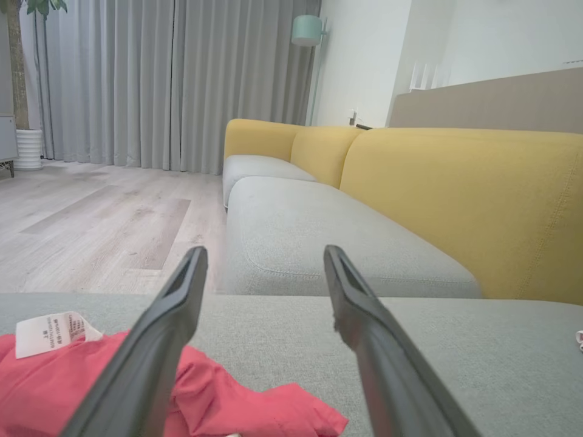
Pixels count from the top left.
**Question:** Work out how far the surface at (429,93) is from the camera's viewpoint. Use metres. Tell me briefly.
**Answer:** About 1.54 meters from the camera.

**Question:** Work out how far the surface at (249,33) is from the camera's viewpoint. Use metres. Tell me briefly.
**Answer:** About 3.24 meters from the camera.

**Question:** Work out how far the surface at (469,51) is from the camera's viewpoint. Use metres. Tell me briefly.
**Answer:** About 1.65 meters from the camera.

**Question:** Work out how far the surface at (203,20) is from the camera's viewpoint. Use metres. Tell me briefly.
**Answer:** About 3.10 meters from the camera.

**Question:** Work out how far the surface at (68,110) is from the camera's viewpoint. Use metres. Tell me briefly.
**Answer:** About 2.99 meters from the camera.

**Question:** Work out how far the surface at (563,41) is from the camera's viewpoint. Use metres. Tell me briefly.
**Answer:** About 1.19 meters from the camera.

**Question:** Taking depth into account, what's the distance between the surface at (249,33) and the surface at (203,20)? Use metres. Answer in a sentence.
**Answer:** It comes to 0.51 meters.

